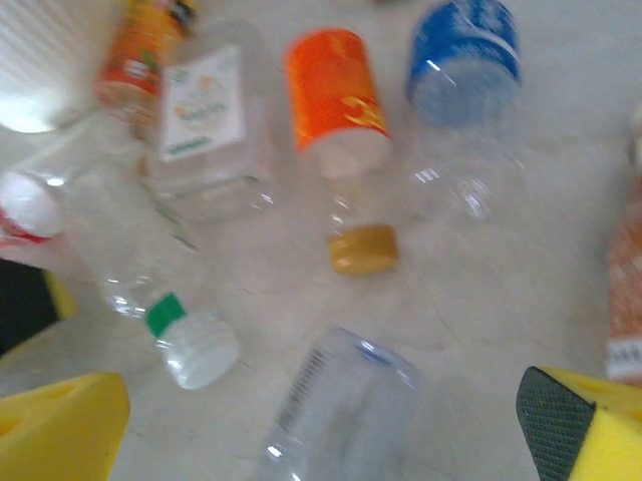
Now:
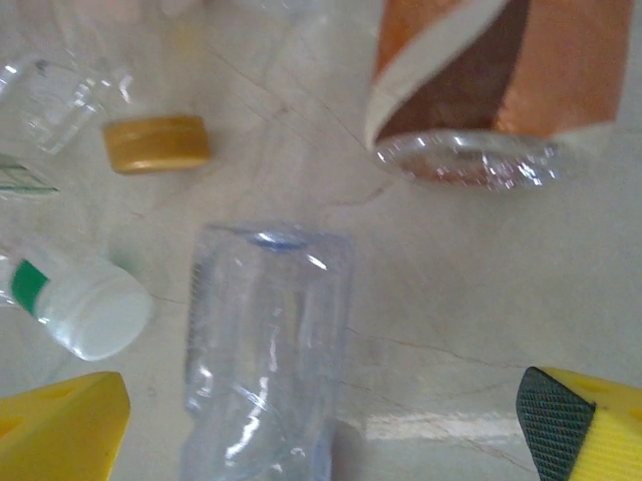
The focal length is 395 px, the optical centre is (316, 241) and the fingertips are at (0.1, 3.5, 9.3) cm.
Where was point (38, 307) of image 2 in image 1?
[166, 334]
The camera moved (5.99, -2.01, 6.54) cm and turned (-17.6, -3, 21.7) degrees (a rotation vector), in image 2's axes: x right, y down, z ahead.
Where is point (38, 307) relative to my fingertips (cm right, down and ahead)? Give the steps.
In image 1: (166, 334)
Lens distortion: small
Without the rotation = (166, 334) rotated by (17.6, 3, -21.7) degrees = (215, 255)
Parallax in x = 215 - 38 = 177 px
Pixels from centre = 215 - 316 = -101 px
Depth = (focal length · move right - pixels from centre · move ahead) / parallax = (395 · 5.99 - (-101) · 6.54) / 177 = (2366.05 - (-660.54)) / 177 = 3026.59 / 177 = 17.1 cm
Right of the camera ≈ -12.2 cm
Down from the camera ≈ 2.9 cm
From the fingertips = (right, down, depth) - fingertips = (-12.2, 2.9, 17.1) - (0.1, 3.5, 9.3) = (-12.3, -0.6, 7.8) cm
Between the fingers? no
